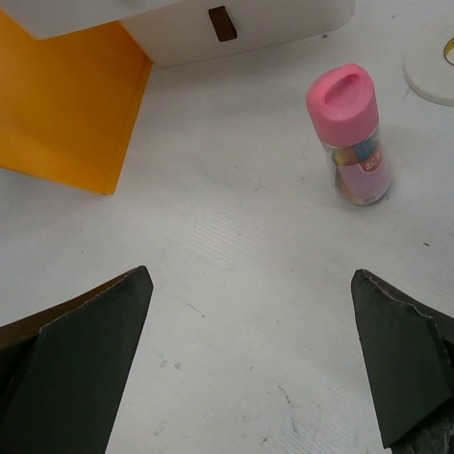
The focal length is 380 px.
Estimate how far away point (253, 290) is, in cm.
33.4
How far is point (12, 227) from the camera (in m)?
0.497
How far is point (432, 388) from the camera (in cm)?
8.0
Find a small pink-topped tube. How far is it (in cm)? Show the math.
Pixel: (341, 106)
Opposite edges: (325, 146), (378, 127)
Size in the image = sqrt((378 - 325)^2 + (146 - 127)^2) = 56 px
Actual size: about 3.6 cm
Distance = focal length * actual size / size in the image = 380 * 3.6 / 56 = 24.4 cm
